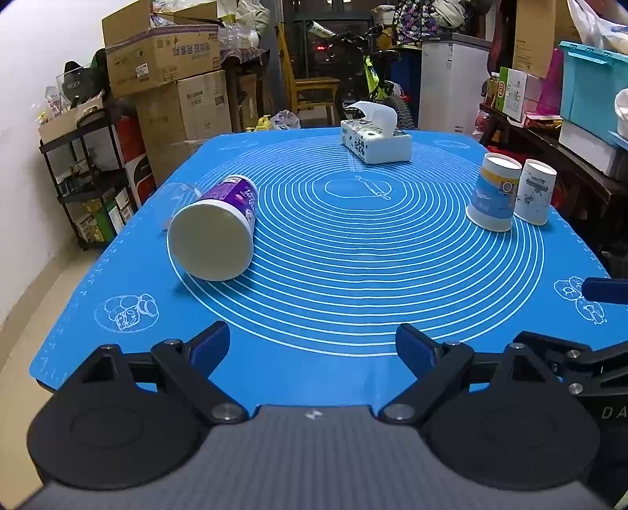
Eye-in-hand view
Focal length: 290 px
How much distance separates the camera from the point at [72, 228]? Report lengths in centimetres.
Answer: Maybe 99.2 cm.
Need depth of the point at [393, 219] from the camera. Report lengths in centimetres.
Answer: About 33.0 cm from the camera.
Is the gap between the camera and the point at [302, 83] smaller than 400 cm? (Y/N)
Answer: Y
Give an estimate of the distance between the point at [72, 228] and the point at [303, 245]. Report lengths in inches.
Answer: Close to 51.2 in.
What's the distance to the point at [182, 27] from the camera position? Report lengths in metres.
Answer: 0.735 m.
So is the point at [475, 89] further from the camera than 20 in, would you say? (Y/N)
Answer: Y
